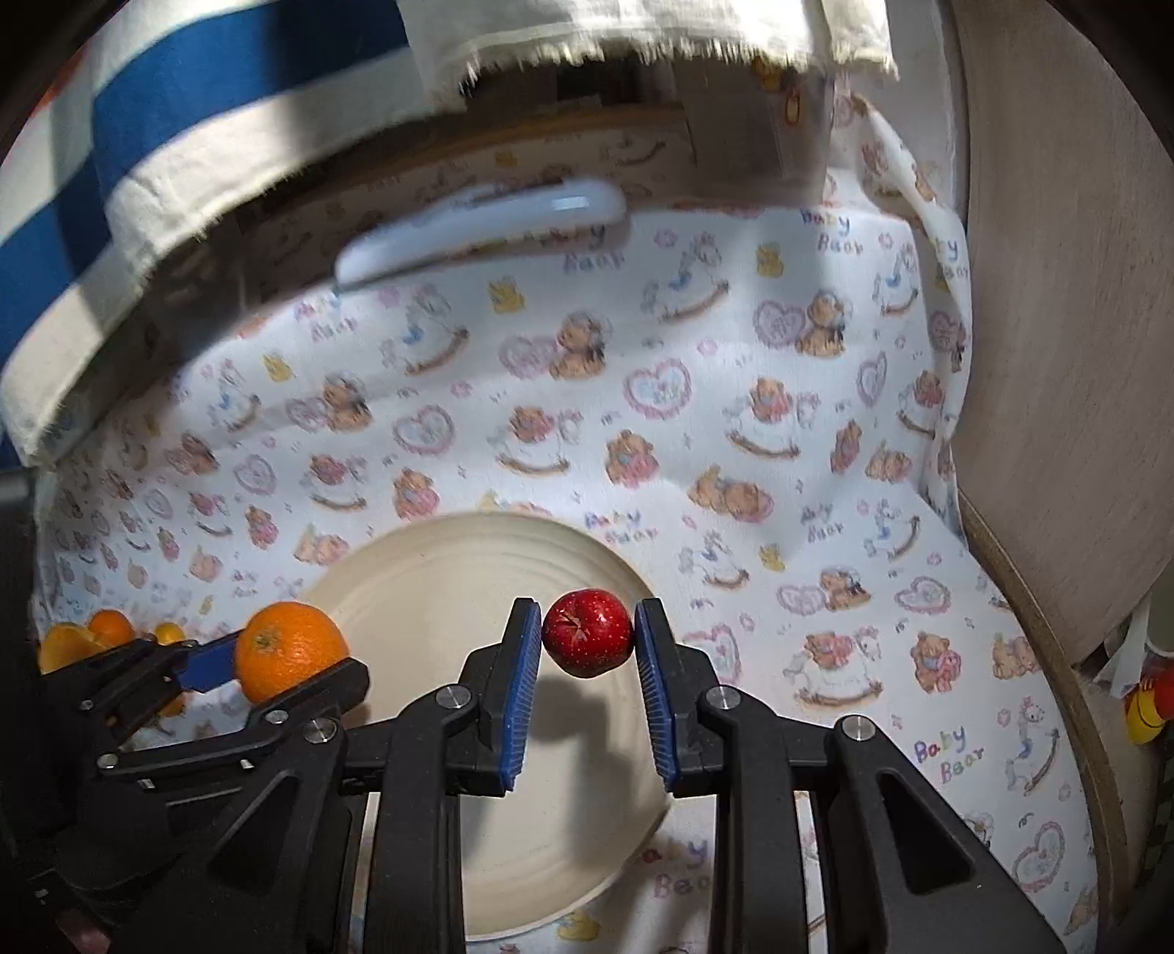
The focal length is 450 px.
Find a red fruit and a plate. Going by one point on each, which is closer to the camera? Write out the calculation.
Red fruit: pixel (585, 627), depth: about 11.4 cm
Plate: pixel (425, 594), depth: about 21.2 cm
Compare the depths: 11.4 < 21.2
Answer: red fruit
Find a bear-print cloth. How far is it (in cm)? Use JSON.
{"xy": [731, 392], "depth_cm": 22.4}
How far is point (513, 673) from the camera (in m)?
0.086
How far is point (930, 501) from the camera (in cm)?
23.6
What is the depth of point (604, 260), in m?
0.185
